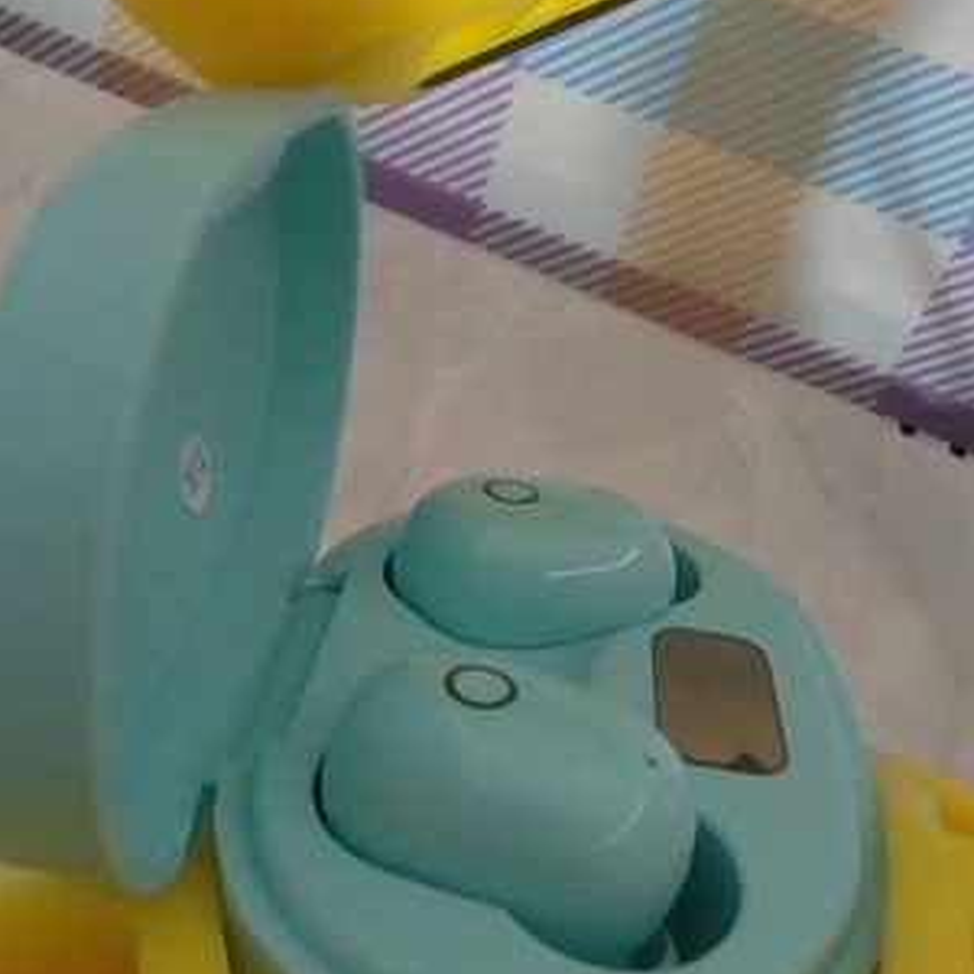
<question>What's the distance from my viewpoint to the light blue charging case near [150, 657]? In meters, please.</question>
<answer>0.072 meters</answer>
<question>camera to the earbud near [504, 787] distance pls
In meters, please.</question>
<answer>0.065 meters</answer>
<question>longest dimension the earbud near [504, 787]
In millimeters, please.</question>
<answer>20 millimeters</answer>
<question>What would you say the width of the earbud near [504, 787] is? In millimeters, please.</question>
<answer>13 millimeters</answer>
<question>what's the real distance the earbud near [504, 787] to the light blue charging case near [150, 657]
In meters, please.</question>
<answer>0.022 meters</answer>
